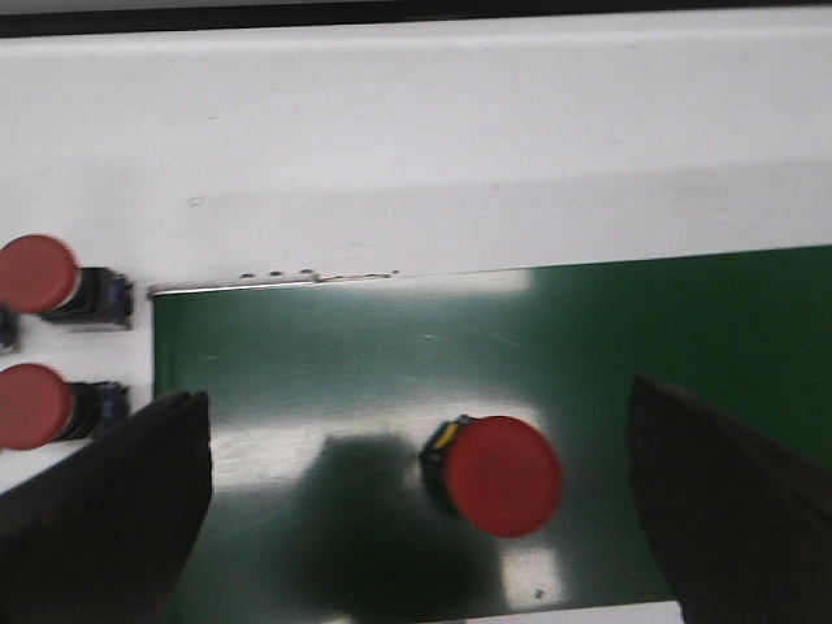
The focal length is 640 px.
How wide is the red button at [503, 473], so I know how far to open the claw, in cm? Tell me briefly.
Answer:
Width-wise, the red button at [503, 473] comes in at 3.7 cm.
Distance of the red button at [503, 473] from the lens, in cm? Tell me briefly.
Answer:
In camera coordinates, the red button at [503, 473] has a depth of 20.3 cm.
